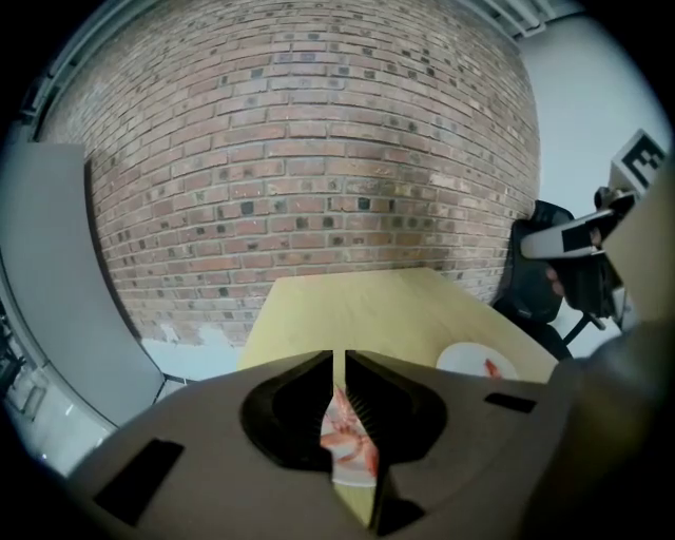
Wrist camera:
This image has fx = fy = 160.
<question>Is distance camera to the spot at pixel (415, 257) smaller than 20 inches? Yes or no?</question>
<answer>no</answer>
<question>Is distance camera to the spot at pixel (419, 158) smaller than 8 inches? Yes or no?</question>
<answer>no</answer>
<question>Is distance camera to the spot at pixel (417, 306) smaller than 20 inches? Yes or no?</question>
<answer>yes</answer>
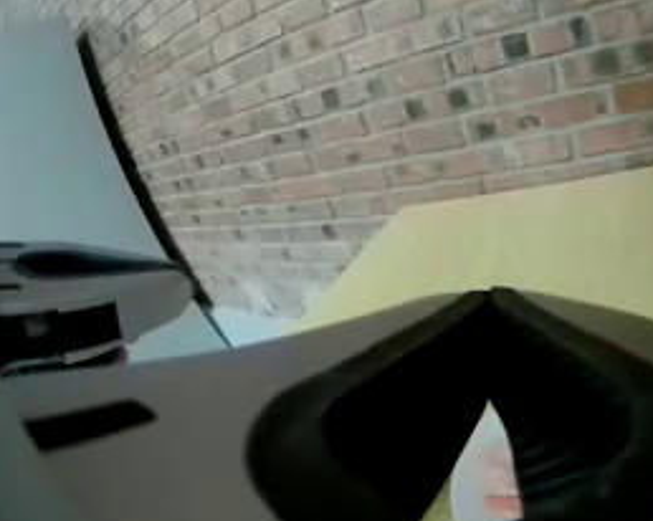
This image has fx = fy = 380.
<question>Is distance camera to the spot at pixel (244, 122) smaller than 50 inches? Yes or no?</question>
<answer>yes</answer>
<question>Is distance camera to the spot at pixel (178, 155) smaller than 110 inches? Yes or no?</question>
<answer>yes</answer>
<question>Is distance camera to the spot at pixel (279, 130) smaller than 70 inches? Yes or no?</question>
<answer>yes</answer>
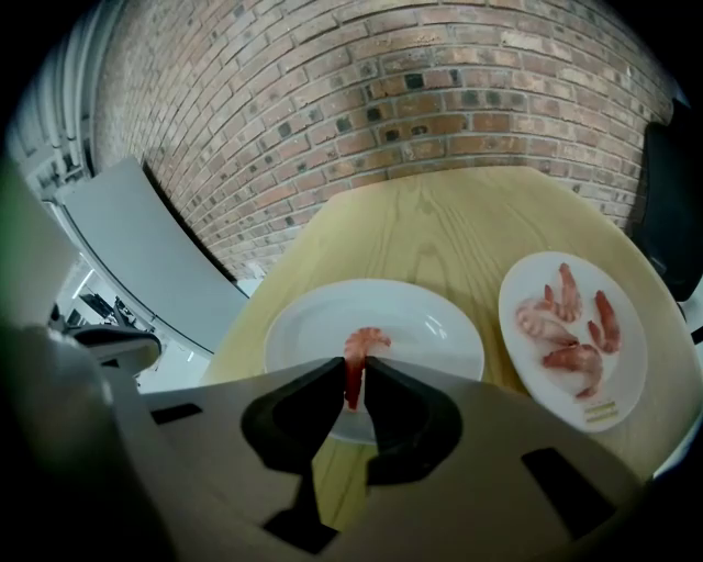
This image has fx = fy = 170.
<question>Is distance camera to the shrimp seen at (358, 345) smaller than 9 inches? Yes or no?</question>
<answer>yes</answer>
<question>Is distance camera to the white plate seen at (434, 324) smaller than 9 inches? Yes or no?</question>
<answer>yes</answer>
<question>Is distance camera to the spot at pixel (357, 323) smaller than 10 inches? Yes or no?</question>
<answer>yes</answer>
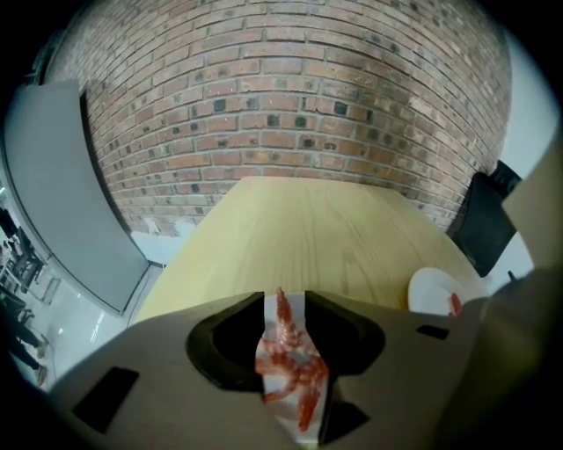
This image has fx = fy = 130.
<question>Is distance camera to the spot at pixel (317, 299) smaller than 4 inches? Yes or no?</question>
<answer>yes</answer>
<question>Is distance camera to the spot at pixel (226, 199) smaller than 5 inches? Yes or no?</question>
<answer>no</answer>
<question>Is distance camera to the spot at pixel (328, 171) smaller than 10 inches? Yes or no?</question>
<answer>no</answer>
